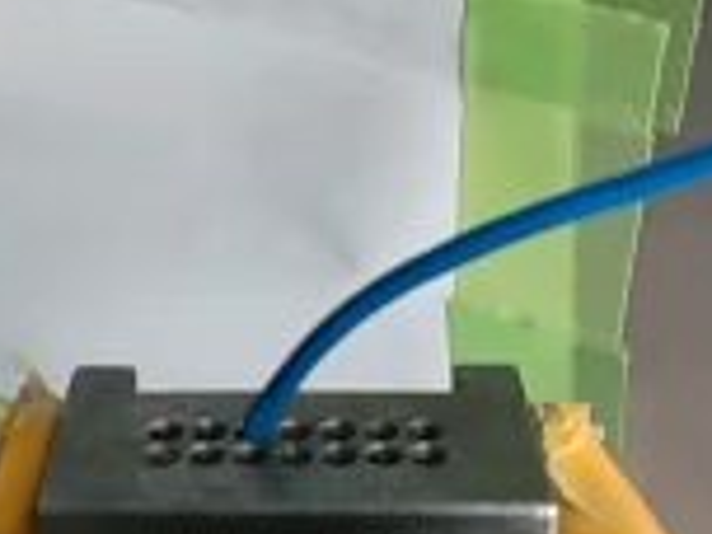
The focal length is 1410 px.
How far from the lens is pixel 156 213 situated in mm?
372

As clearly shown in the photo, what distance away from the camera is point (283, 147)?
327mm

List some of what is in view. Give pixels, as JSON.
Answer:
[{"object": "blue cable", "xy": [686, 166]}]

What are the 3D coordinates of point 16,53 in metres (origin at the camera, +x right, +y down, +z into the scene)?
(-0.088, -0.055, 0.360)

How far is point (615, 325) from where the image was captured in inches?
12.51

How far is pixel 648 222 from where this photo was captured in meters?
0.292

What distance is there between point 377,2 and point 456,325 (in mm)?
91

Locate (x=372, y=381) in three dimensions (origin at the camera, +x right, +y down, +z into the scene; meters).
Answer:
(0.004, 0.030, 0.372)

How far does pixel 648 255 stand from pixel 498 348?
5.5 centimetres

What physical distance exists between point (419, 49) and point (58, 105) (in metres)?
0.120

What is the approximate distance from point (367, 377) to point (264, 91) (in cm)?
9.0

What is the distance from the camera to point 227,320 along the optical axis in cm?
38.8

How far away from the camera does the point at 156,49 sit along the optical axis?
1.078 ft

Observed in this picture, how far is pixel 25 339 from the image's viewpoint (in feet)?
1.484

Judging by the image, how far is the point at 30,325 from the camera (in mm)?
445
